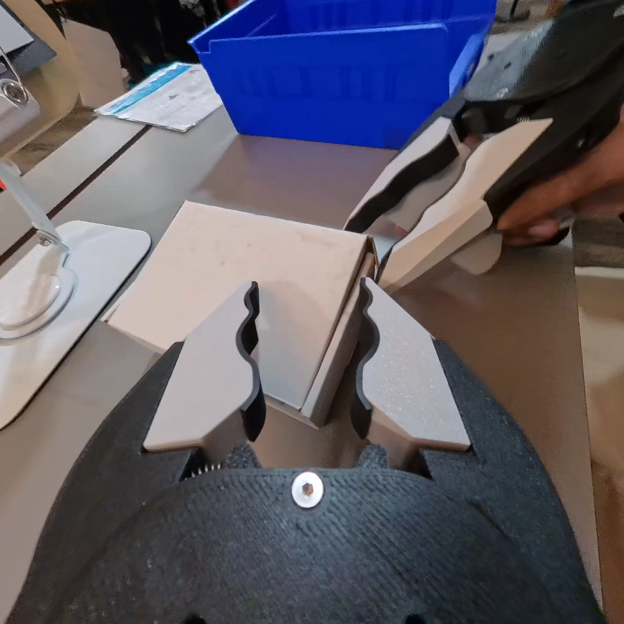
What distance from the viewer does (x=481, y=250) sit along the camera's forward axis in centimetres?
14.7

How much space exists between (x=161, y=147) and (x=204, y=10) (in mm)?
3028

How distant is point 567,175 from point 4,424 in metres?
0.40

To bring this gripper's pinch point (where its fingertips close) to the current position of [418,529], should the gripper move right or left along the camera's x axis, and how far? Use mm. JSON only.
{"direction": "right", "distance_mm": 18}

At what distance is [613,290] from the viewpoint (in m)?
0.26

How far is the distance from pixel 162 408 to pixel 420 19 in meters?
0.52

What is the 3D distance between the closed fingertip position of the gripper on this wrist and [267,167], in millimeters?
247

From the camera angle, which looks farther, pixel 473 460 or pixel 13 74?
pixel 13 74

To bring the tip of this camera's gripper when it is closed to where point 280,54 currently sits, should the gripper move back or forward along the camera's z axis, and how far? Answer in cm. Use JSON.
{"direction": "forward", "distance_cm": 11.0}

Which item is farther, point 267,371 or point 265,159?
point 265,159

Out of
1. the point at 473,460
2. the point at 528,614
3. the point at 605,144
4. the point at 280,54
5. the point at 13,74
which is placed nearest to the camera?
the point at 528,614

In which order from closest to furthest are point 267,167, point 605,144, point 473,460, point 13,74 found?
point 473,460 → point 605,144 → point 13,74 → point 267,167

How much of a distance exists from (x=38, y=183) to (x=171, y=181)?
26.0cm

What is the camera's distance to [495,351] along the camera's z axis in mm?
173

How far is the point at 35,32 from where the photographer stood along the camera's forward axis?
0.596 ft

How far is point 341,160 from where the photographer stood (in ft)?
1.01

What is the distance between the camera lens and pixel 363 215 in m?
0.18

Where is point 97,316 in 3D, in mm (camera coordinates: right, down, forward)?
(-208, 4, 253)

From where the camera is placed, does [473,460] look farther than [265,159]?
No

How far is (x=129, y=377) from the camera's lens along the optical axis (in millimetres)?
213

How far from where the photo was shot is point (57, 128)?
2.62 metres

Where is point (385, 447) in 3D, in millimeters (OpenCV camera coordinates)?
(20, 36, 70)

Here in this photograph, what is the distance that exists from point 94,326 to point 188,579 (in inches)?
10.99

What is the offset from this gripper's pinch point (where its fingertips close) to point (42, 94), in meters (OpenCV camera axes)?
(-0.192, -0.141, 0.034)

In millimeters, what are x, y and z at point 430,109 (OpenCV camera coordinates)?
(112, -191, 247)

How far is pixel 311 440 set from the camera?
16.6cm

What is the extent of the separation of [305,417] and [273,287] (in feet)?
0.23
